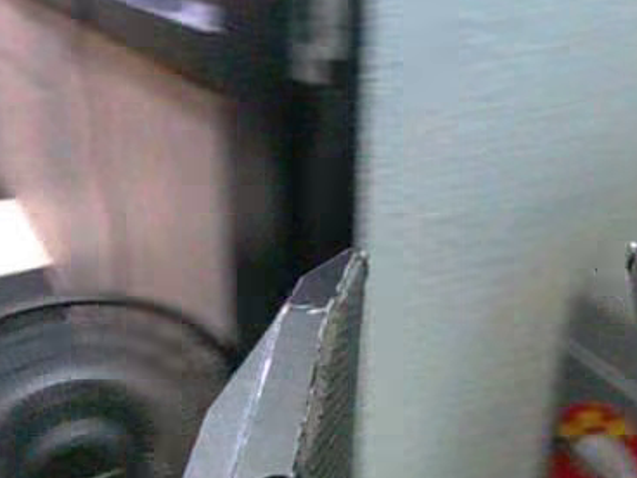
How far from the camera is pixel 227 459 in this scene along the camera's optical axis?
0.072m

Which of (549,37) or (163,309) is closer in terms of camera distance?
(549,37)

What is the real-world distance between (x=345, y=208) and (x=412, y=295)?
0.292 ft

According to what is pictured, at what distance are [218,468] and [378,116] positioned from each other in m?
0.367

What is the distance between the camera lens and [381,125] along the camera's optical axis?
0.427 metres

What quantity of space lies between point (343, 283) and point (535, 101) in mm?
423

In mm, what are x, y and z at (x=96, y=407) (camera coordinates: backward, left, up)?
(-599, 174, -133)

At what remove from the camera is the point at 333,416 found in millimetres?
85

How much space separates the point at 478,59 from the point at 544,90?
0.069 metres

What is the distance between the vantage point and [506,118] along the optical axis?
0.471m

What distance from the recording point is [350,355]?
0.096 metres

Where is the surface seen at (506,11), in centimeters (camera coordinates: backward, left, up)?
(-43.5, -12.0, 14.6)

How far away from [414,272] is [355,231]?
0.198 ft

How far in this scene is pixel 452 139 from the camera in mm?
456

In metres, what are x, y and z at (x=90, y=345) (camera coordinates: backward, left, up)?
(-0.606, 0.182, -0.085)

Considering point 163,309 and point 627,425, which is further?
point 163,309

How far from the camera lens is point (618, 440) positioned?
45.0 centimetres

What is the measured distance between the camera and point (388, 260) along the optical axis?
472 mm

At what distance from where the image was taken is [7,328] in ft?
1.914

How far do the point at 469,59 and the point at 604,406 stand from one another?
0.248 m
